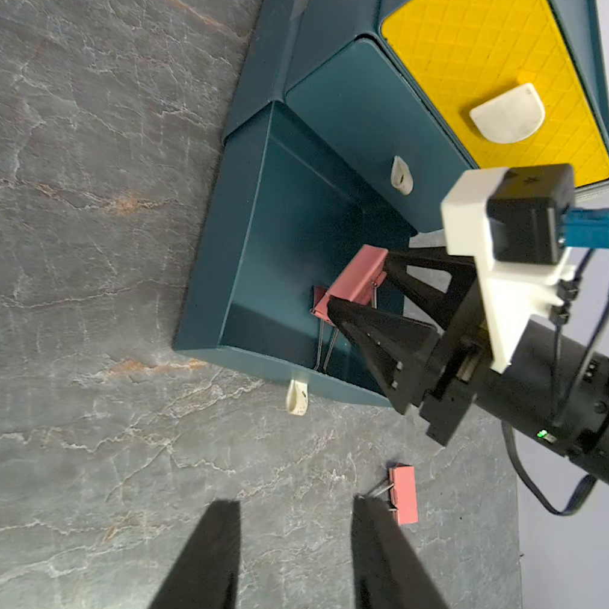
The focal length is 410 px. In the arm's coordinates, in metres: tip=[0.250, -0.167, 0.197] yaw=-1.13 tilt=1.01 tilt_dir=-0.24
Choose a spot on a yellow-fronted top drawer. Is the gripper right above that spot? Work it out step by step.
Yellow-fronted top drawer: at (493, 52)
Spot straight below the gripper: (52, 450)
Error right in the picture ≈ 0.132 m
Error up in the picture ≈ 0.193 m
Picture right, in the arm's axes = (cos(yaw), sin(yaw)) = (cos(-1.13), sin(-1.13)) = (0.427, -0.904)
Picture up, in the arm's axes = (-sin(yaw), cos(yaw)) = (0.904, 0.427)
Move = error right * picture right + error up * picture up = 0.132 * (0.427, -0.904) + 0.193 * (0.904, 0.427) = (0.231, -0.037) m
Target = tip + move = (0.250, -0.167) + (0.231, -0.037) = (0.481, -0.204) m
Length of the move = sqrt(0.231^2 + (-0.037)^2) = 0.234 m
Lined up (within 0.02 m)? 0.234 >= 0.02, so no
